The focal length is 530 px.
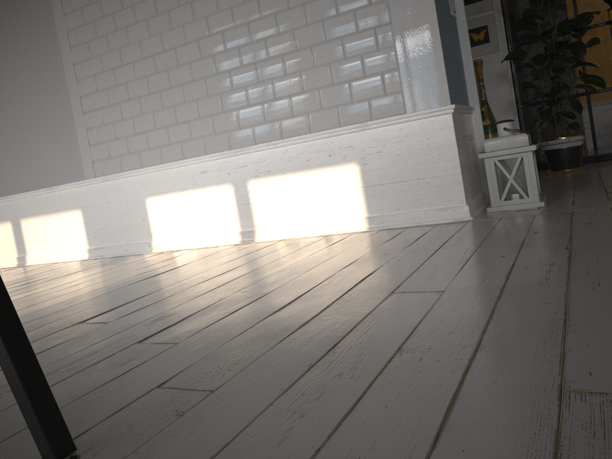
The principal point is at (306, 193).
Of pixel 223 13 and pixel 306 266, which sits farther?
pixel 223 13

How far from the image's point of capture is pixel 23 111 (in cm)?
422

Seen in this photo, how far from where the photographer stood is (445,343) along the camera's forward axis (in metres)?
1.10

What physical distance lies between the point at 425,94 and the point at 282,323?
1.69 metres

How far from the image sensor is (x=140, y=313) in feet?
6.16

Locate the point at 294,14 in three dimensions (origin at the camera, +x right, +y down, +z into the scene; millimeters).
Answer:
(-66, -1019, 3005)

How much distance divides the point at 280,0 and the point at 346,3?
0.42 metres

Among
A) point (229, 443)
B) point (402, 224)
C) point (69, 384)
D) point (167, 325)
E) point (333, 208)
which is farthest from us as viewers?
point (333, 208)

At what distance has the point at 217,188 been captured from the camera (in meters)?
3.43

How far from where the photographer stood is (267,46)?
311 cm

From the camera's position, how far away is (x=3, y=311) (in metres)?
0.85

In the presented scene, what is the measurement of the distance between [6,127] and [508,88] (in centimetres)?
445

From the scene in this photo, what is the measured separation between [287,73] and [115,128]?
1.43 m

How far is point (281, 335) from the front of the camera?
1345 millimetres

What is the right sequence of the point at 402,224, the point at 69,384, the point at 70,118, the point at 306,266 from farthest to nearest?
the point at 70,118 → the point at 402,224 → the point at 306,266 → the point at 69,384

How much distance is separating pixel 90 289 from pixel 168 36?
67.7 inches

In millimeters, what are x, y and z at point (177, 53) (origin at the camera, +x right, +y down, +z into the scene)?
(-832, -904, 3417)

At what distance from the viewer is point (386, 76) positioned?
111 inches

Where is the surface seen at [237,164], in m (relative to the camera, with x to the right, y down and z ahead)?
(-0.43, -0.19, 3.34)

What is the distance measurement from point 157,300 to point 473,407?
4.87ft

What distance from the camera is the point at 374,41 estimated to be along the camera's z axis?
2.81 m

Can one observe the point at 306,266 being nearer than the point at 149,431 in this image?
No

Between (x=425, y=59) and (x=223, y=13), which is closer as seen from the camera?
(x=425, y=59)
